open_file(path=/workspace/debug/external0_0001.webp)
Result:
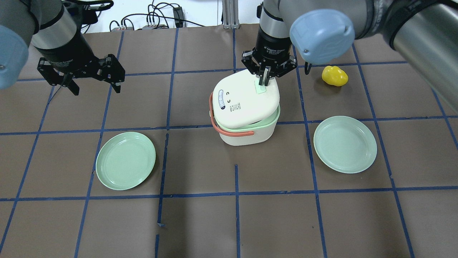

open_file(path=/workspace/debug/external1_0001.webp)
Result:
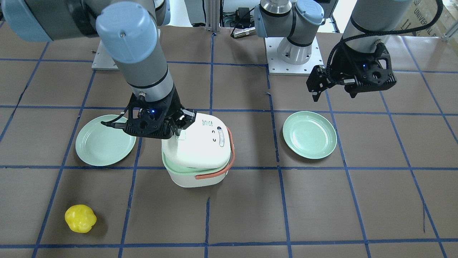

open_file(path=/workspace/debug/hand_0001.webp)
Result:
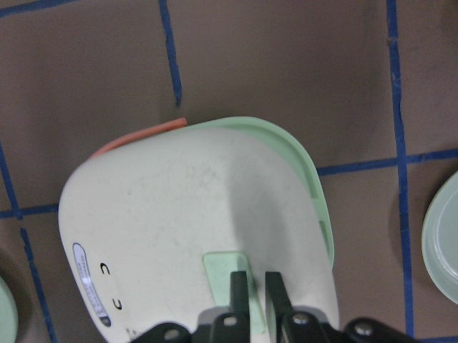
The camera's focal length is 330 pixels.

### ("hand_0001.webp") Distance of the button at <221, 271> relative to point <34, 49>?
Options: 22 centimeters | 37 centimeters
37 centimeters

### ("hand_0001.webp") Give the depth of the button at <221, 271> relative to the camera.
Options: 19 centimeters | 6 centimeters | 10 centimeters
19 centimeters

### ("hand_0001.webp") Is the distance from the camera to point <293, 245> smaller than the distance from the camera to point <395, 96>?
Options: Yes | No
Yes

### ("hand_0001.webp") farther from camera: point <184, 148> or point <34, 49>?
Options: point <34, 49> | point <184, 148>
point <34, 49>

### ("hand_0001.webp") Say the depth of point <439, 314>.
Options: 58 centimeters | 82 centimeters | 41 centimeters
41 centimeters

